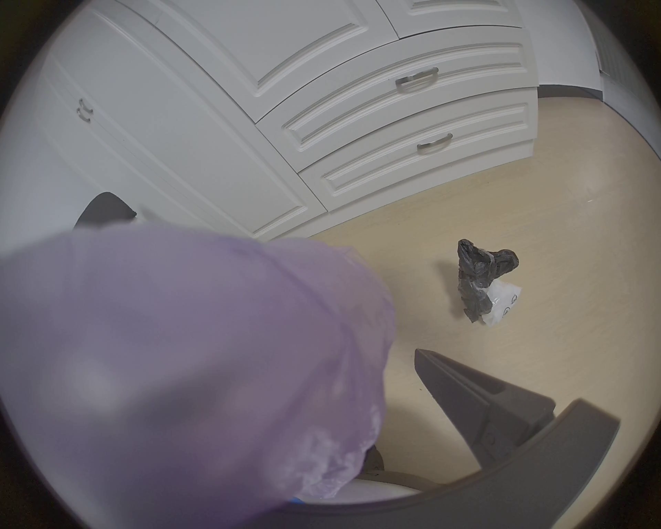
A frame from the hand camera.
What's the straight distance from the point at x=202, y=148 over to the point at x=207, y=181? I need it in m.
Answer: 0.123 metres
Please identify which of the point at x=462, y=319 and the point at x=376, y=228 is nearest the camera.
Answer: the point at x=462, y=319
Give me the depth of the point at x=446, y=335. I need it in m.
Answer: 0.326 metres
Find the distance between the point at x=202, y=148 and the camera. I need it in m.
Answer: 0.395 metres
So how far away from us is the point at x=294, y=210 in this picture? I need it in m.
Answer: 0.624 metres
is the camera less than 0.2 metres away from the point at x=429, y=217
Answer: no
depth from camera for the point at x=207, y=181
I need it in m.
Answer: 0.493 metres
